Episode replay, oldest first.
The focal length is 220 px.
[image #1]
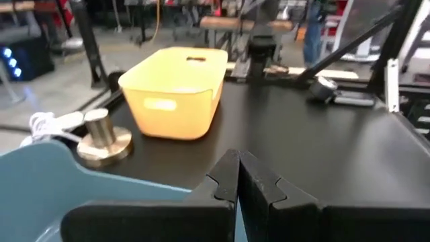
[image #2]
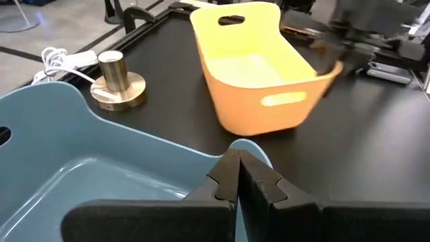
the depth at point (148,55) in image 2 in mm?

602

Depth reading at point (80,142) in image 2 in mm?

327

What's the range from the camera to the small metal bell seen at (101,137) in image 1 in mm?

454

